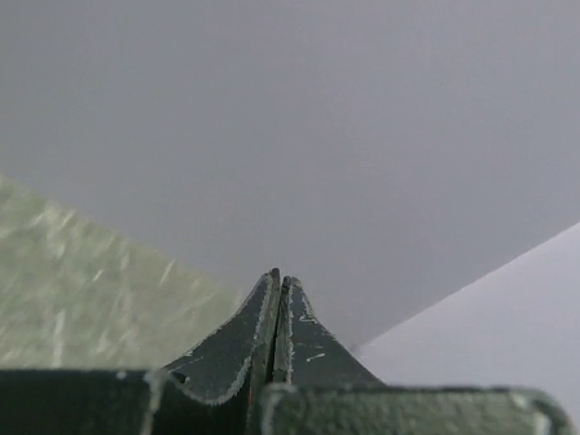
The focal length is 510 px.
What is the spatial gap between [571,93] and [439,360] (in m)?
0.548

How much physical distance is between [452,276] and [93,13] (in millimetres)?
774

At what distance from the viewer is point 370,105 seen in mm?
692

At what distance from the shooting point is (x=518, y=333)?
2.974 feet

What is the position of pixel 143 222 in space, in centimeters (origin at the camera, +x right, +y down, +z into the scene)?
(-22.7, 0.7, 79.0)

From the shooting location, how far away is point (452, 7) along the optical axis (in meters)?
0.607

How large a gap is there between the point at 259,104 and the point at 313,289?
42.5 cm

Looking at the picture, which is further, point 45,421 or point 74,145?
point 74,145

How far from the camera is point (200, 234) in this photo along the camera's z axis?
825mm

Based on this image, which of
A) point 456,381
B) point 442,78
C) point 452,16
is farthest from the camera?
point 456,381

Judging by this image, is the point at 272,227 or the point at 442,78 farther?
the point at 272,227

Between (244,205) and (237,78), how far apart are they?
219mm

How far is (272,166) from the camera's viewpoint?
746 millimetres

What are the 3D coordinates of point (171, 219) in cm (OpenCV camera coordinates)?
(-18.4, 0.3, 79.4)

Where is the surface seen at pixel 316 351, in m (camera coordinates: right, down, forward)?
(0.005, 0.023, 0.088)

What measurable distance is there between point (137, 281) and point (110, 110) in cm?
26.2

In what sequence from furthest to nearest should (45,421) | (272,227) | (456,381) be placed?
(456,381), (272,227), (45,421)

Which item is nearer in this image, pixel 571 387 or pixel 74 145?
pixel 74 145

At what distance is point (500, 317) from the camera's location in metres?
0.943

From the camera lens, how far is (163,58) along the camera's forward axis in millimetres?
609

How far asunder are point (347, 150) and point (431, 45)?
0.608 ft

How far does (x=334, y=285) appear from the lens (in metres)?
0.970

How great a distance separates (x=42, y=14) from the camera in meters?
0.556
